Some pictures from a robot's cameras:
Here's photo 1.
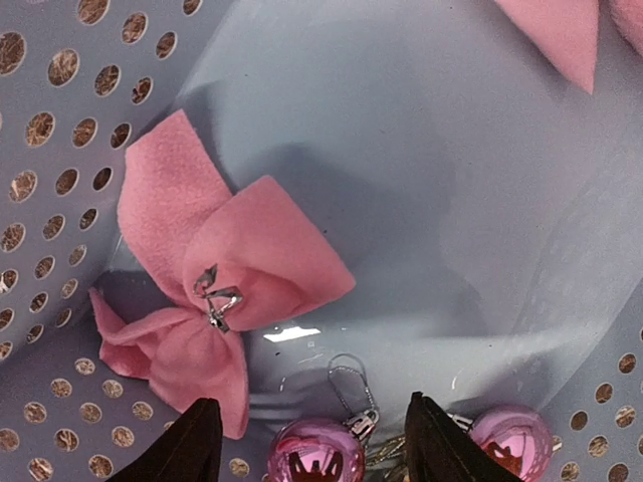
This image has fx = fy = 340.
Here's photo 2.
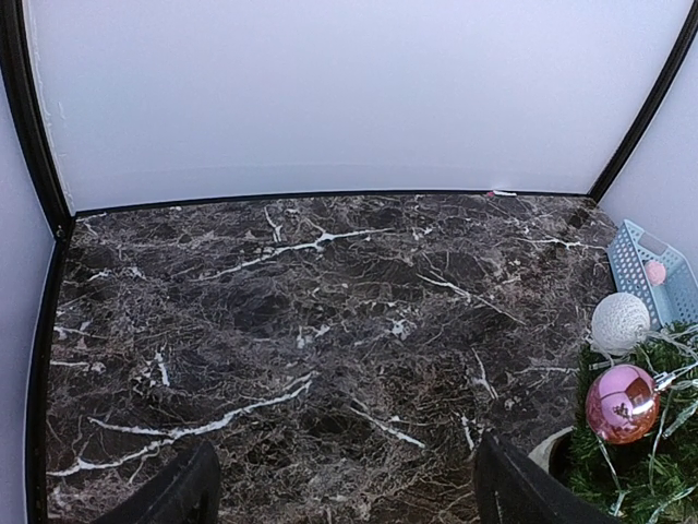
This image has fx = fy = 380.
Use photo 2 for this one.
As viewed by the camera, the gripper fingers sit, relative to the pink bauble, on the left.
